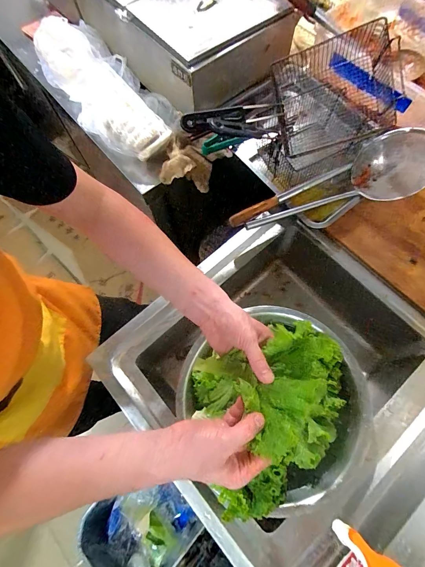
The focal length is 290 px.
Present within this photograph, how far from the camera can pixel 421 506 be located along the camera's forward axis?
17.74 inches

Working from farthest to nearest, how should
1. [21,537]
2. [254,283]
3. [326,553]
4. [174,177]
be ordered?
1. [21,537]
2. [254,283]
3. [174,177]
4. [326,553]

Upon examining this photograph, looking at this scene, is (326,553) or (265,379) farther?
(326,553)

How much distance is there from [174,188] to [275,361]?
530 millimetres

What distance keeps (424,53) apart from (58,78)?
37.22 inches

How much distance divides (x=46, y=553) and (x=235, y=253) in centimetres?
128.0

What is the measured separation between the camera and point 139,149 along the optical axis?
67.9cm

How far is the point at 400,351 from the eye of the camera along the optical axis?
0.729 meters

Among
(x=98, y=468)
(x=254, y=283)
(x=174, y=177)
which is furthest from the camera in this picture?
(x=254, y=283)

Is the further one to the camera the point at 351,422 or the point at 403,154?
the point at 403,154

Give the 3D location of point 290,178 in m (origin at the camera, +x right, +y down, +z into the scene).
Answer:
(0.192, -0.257, 0.707)

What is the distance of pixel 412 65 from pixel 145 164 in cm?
75.4

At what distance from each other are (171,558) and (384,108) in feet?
4.173

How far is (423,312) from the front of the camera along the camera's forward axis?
2.003 ft

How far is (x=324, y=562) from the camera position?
486 millimetres

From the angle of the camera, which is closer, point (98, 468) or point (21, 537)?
point (98, 468)

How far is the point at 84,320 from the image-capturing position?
683mm

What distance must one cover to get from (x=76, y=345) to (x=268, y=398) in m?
0.451

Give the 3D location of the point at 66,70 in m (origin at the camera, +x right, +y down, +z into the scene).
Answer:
(-0.366, -0.534, 0.725)

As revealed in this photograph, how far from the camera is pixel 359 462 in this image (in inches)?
20.36

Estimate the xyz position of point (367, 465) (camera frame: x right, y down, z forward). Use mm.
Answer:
(296, 347, 549)

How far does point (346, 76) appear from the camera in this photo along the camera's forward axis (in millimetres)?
651

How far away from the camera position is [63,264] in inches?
51.42
